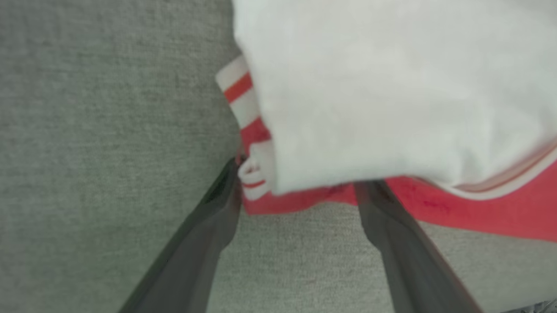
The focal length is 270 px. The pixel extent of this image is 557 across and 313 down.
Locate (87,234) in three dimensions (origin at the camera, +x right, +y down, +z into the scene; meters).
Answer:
(-0.062, 0.025, 0.088)

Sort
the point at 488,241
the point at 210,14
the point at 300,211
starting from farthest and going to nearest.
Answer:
1. the point at 488,241
2. the point at 300,211
3. the point at 210,14

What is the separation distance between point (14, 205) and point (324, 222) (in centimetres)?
10.1

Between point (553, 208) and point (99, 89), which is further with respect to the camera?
point (553, 208)

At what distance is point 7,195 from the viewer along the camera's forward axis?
0.257 feet

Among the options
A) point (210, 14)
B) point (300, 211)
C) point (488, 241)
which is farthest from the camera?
point (488, 241)

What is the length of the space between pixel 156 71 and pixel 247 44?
0.025 metres

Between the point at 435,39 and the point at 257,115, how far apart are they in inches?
2.29

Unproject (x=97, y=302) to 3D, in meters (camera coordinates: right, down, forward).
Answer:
(-0.067, 0.055, 0.101)

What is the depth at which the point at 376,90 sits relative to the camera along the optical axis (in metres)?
0.079

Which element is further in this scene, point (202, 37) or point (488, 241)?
point (488, 241)

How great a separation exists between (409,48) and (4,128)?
4.53 inches

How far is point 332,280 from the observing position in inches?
4.80

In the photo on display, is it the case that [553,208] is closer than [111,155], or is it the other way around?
[111,155]

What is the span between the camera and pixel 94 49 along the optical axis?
67 mm

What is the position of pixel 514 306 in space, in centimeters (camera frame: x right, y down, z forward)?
(15.2, 9.7, 16.3)

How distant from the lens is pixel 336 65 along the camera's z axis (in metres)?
0.074

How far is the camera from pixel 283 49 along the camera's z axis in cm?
7.2

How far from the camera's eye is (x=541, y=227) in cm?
12.3

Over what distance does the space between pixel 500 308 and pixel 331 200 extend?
0.157 meters

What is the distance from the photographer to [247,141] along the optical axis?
81 millimetres

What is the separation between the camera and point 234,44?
2.85 inches

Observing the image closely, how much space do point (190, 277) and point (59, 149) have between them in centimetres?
5.2
